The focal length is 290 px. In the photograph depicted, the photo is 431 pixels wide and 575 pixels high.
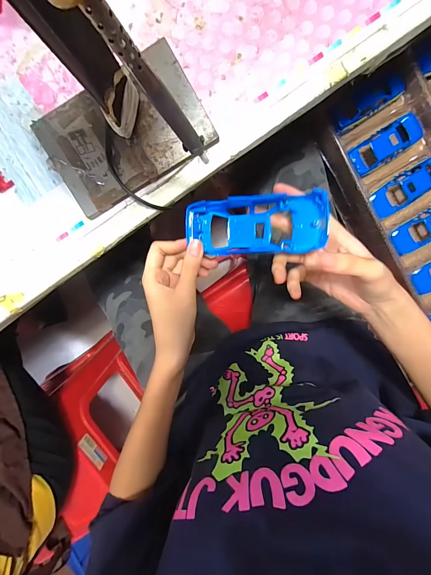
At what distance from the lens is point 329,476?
0.212 m

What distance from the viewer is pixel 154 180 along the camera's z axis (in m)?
0.277

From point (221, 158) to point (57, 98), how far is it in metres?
0.166

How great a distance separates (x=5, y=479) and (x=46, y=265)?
38.7cm

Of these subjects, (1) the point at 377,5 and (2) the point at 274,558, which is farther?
(1) the point at 377,5

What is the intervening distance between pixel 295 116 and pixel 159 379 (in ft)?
0.951

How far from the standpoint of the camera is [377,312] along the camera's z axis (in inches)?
10.73

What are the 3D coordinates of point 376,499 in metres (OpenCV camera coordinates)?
(0.104, 0.137, 0.185)

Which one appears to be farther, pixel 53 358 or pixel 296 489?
pixel 53 358

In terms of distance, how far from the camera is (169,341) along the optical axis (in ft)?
0.889

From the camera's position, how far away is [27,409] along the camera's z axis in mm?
528

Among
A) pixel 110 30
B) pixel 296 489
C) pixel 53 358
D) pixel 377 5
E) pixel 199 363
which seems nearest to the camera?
pixel 110 30

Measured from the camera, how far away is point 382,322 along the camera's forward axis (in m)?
0.278

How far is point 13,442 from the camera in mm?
476

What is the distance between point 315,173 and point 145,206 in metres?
0.320

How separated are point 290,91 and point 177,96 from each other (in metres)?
0.106

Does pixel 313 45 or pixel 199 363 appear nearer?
pixel 313 45

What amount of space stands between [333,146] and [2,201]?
461 millimetres

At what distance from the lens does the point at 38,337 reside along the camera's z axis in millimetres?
960

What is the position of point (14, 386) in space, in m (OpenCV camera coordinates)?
(-0.369, 0.182, 0.524)

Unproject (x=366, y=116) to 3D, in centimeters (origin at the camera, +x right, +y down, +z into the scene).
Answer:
(24.2, -27.5, 45.9)

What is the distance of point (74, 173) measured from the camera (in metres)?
0.271

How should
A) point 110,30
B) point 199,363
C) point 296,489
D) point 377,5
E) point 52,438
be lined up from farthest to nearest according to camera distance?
1. point 52,438
2. point 199,363
3. point 377,5
4. point 296,489
5. point 110,30
